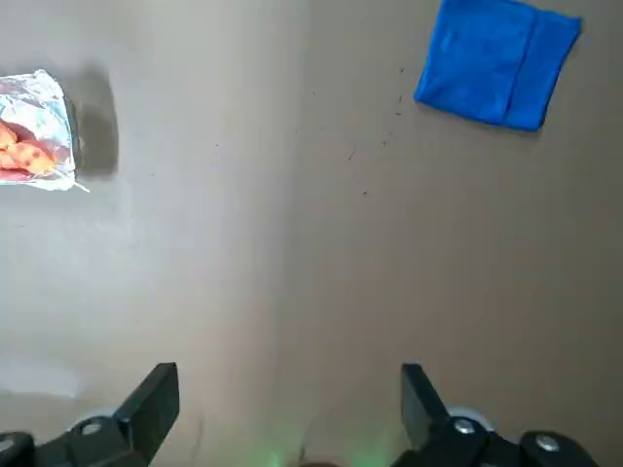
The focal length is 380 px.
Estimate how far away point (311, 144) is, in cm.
53.0
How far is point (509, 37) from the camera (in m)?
0.474
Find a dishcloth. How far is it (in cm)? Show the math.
Position in the image: (498, 63)
Endpoints: (431, 41), (558, 78)
Size in pixels = sqrt((558 - 431)^2 + (78 - 41)^2) = 132 px
True size ≈ 17.4 cm
Depth = focal length * true size / size in pixels = 380 * 17.4 / 132 = 50.1 cm
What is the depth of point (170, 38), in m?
0.505
